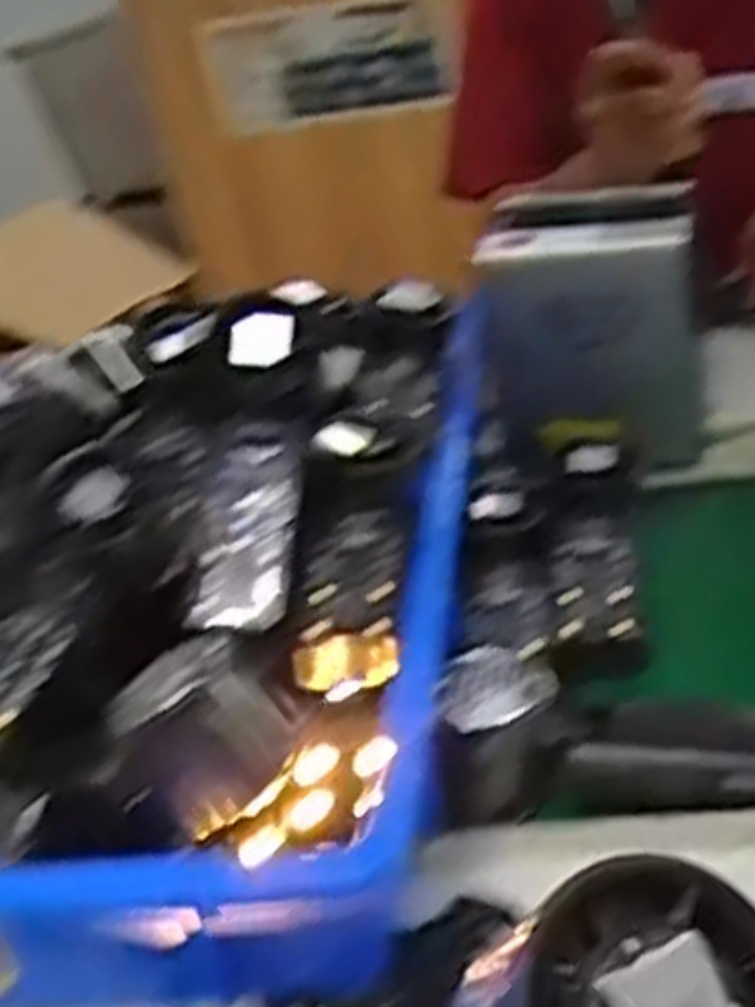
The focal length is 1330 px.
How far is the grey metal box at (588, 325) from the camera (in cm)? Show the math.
Edges: (655, 183), (655, 468)
True size ~ 17.8 cm
Size in the image = 468 - 183 = 285 px
Distance from the camera = focal length * true size / size in the image = 1330 * 17.8 / 285 = 83.1 cm
